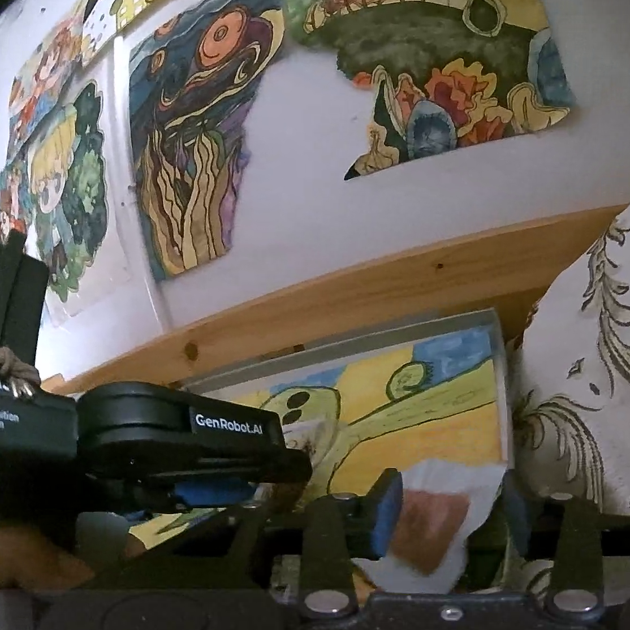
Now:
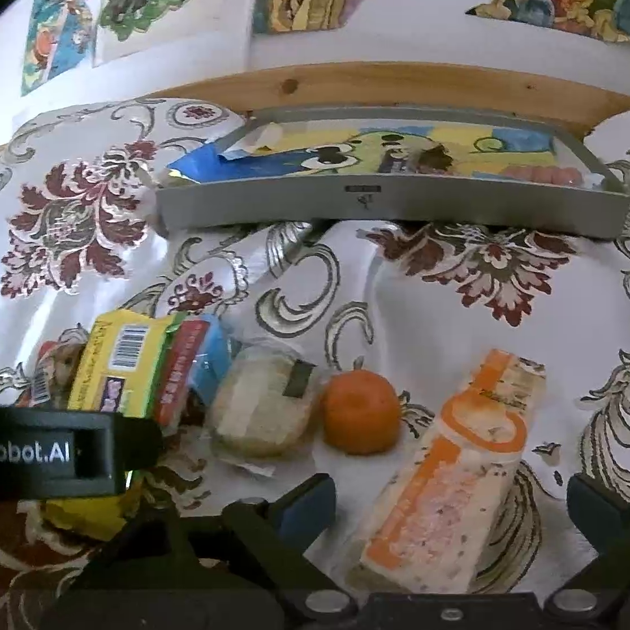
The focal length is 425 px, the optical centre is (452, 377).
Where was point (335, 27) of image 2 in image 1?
[222, 253]
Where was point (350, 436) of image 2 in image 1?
out of view
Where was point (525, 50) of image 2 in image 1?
[437, 195]
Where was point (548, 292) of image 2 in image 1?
out of view
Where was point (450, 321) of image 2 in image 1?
out of view
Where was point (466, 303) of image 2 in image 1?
out of view
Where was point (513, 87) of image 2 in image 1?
[421, 275]
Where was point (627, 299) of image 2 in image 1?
out of view
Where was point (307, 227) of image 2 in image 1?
hidden
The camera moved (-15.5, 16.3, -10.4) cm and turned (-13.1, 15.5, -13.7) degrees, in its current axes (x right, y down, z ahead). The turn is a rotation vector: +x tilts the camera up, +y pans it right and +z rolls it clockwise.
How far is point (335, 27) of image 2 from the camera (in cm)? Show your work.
In image 1: (222, 253)
Lens distortion: too large to triangulate
Estimated depth ≈ 39.6 cm
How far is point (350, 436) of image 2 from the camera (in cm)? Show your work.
In image 1: out of view, so can't triangulate
Estimated depth ≈ 17.4 cm
